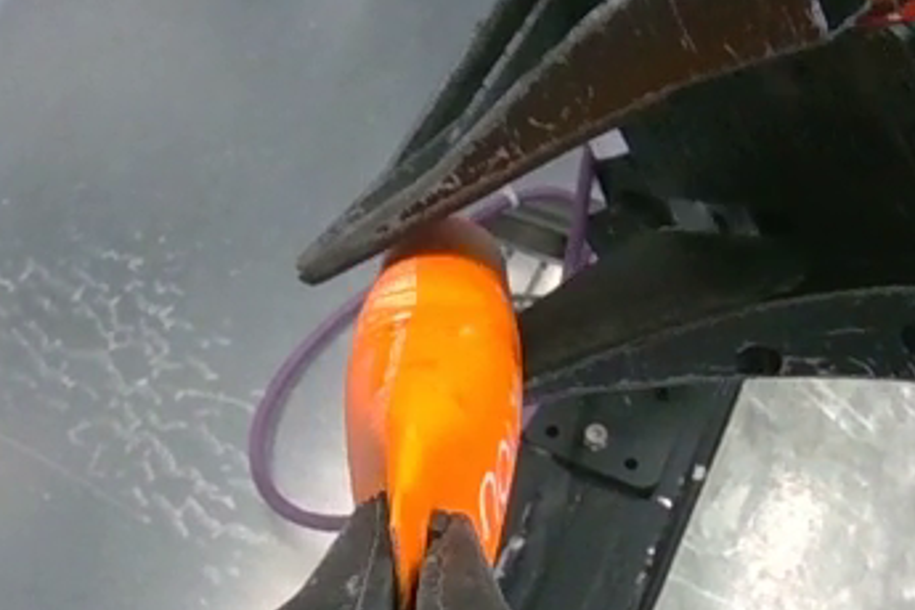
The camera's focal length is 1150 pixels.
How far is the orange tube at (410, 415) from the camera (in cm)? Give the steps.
Physical size ≈ 2.9 cm
Endpoints: (346, 415), (521, 415)
Size in the image = 521 - 346 = 175 px
Distance from the camera = focal length * physical size / size in the image = 1150 * 2.9 / 175 = 19.1 cm
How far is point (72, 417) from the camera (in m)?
0.568
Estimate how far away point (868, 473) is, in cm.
54.5
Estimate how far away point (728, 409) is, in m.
0.558
